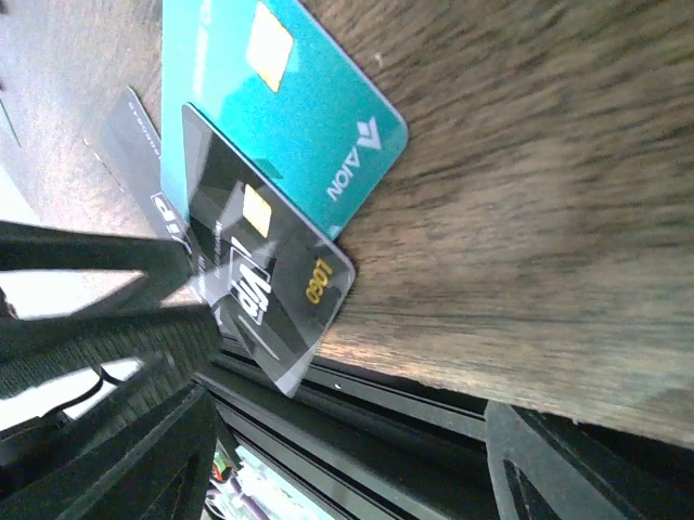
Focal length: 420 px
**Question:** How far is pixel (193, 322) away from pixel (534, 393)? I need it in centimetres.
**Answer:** 8.4 cm

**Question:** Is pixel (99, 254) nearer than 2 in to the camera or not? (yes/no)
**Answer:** No

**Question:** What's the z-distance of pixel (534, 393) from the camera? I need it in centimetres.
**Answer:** 6.3 cm

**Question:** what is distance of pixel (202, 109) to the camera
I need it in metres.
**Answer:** 0.090 m

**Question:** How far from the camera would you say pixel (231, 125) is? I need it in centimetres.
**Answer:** 8.4 cm

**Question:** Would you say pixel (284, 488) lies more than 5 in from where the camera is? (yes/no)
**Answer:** Yes

